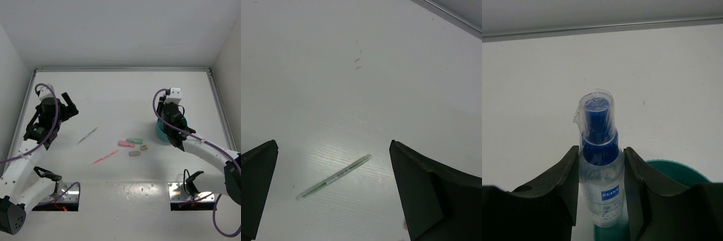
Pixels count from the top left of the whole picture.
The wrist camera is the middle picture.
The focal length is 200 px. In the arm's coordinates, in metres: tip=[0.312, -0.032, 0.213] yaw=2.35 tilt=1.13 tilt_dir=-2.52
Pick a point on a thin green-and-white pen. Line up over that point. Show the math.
Thin green-and-white pen: at (335, 176)
Where the gripper would land: (299, 158)
Gap right in the picture ≈ 0.063 m
Gap up in the picture ≈ -0.031 m
Picture right, in the arm's axes = (cos(yaw), sin(yaw)) = (cos(2.35), sin(2.35)) = (-0.703, 0.711)
Picture up, in the arm's axes = (-sin(yaw), cos(yaw)) = (-0.711, -0.703)
Move = gap right × picture right + gap up × picture up = 0.063 × (-0.703, 0.711) + (-0.031) × (-0.711, -0.703) = (-0.022, 0.067) m
Goal = tip + move = (0.312, -0.032) + (-0.022, 0.067) = (0.290, 0.035) m
Distance to move = √((-0.022)² + 0.067²) = 0.071 m
Lined up before the move (within 0.02 m)? 0.071 ≥ 0.02, so no
